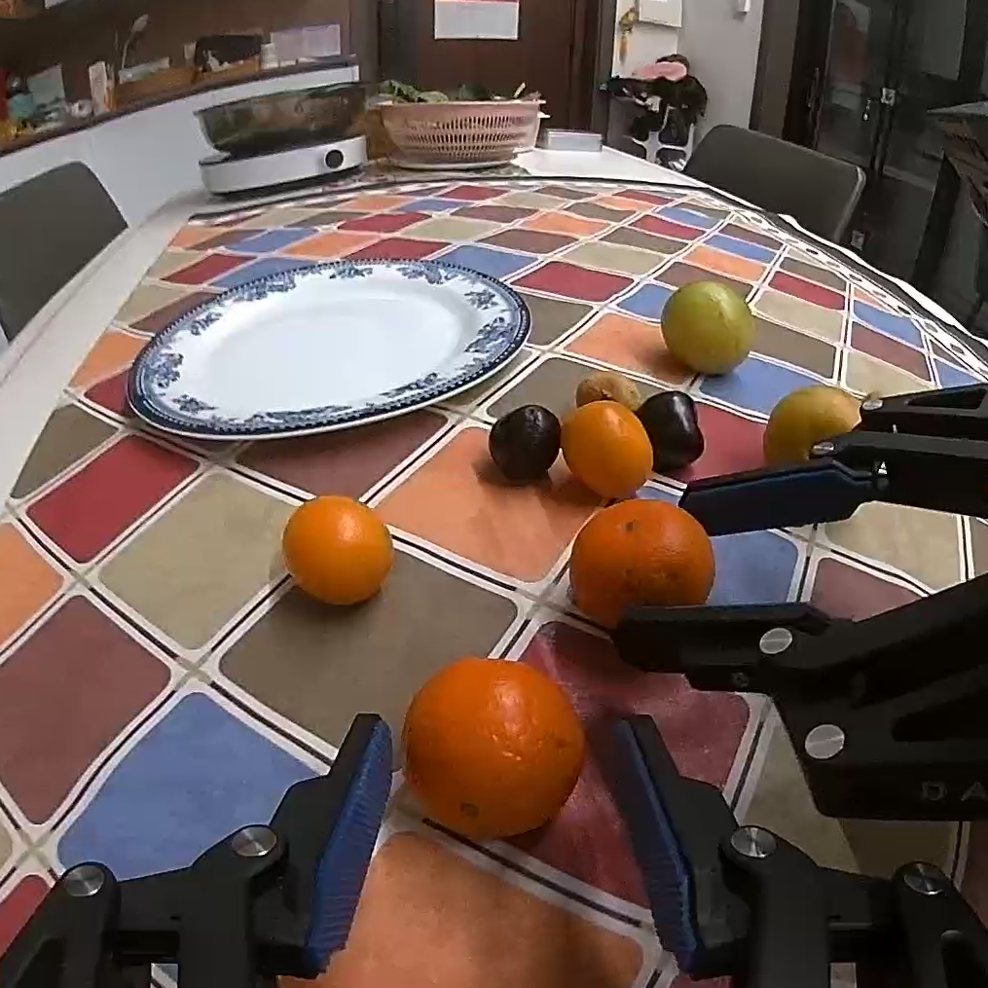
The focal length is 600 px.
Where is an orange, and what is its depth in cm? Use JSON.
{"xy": [493, 747], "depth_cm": 11.5}
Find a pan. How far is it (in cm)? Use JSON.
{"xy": [285, 118], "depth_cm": 57.4}
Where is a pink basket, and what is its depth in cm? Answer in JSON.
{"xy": [461, 127], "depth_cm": 62.6}
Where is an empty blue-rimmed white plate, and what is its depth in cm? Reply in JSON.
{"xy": [335, 346], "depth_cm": 29.6}
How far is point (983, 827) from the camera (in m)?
0.126
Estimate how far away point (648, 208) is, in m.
0.569
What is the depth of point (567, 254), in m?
0.417
